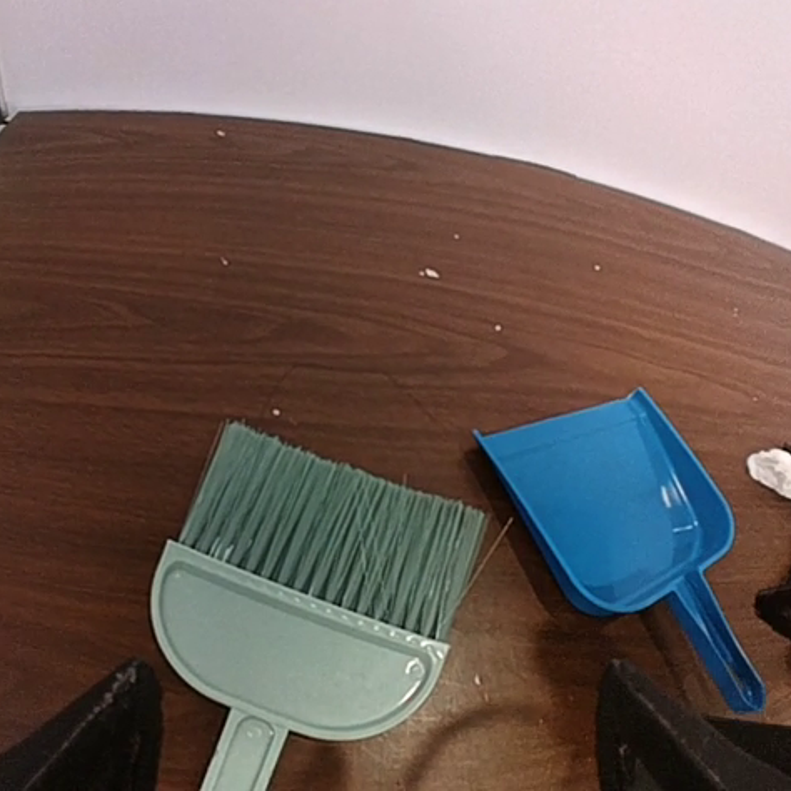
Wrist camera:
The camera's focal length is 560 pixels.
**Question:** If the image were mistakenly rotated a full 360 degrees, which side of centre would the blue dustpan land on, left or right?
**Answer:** right

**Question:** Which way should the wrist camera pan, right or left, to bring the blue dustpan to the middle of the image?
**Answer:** right

